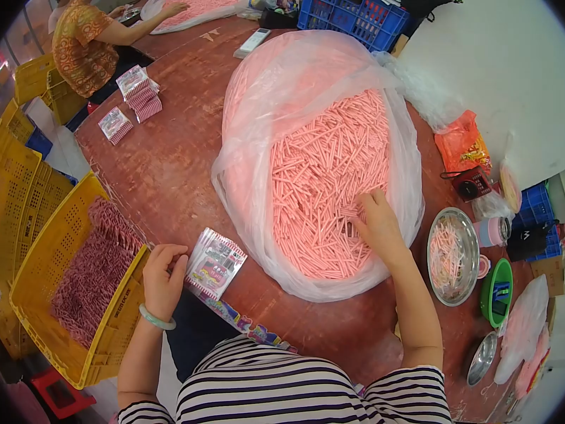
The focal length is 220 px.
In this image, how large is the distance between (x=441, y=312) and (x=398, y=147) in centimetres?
45.2

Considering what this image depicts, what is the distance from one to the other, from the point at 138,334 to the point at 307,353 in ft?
1.04

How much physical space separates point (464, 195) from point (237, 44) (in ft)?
2.93

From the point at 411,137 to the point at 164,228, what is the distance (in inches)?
23.10

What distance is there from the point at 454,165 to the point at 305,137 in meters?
0.53

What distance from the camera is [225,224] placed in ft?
1.33

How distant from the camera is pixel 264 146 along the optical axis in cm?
33.3

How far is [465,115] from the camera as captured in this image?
466mm

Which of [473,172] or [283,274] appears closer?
[283,274]

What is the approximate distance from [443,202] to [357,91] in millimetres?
409

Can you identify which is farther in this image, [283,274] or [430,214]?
[430,214]

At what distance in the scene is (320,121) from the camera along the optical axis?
15.19 inches

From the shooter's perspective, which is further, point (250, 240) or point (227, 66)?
point (227, 66)

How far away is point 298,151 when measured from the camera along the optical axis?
379 millimetres

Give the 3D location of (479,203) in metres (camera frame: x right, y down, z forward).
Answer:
(0.654, -0.029, 0.497)

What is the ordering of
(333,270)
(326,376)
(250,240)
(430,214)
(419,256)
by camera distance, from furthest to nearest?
1. (430,214)
2. (419,256)
3. (333,270)
4. (250,240)
5. (326,376)

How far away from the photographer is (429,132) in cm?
56.9

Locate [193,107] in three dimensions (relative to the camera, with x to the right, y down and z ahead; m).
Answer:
(-0.222, -0.258, 0.459)

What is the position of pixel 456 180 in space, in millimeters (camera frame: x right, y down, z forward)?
(556, -101, 522)

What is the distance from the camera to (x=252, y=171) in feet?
1.12

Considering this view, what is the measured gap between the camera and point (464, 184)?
0.49 m

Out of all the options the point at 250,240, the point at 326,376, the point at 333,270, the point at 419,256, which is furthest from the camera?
the point at 419,256

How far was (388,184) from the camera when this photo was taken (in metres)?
0.43
